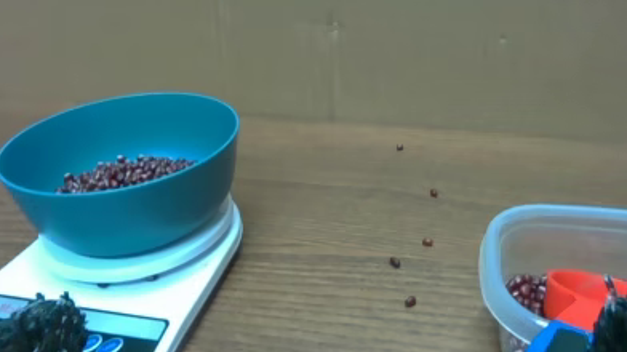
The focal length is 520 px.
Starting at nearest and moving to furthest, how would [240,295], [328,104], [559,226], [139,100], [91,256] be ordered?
1. [559,226]
2. [91,256]
3. [240,295]
4. [139,100]
5. [328,104]

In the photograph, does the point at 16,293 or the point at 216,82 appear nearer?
the point at 16,293

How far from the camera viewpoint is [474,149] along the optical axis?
1.842ft

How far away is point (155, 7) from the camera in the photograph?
652 millimetres

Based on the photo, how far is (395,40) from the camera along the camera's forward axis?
1.915ft

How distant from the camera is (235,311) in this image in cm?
36.8

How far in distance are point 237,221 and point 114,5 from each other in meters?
0.404

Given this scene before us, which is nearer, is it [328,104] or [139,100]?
[139,100]

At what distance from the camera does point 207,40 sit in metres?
0.653

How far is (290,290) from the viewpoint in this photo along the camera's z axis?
38.4cm

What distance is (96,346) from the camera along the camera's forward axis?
32.2 centimetres

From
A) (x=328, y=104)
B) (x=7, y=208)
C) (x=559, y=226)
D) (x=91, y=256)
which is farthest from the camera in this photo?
(x=328, y=104)

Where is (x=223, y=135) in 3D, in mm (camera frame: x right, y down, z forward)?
(-73, -34, 425)

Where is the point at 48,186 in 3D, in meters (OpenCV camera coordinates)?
(-0.202, 0.007, 0.408)

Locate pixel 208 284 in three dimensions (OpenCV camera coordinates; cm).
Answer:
(-7.1, 7.3, 36.6)

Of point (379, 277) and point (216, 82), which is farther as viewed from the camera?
point (216, 82)

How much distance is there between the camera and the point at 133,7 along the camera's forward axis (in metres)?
0.661

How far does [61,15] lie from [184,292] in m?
0.517

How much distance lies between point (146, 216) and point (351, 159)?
270 millimetres

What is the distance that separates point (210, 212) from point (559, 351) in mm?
243

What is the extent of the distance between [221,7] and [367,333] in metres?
0.444

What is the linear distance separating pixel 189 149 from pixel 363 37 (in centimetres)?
25.5

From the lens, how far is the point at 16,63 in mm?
757
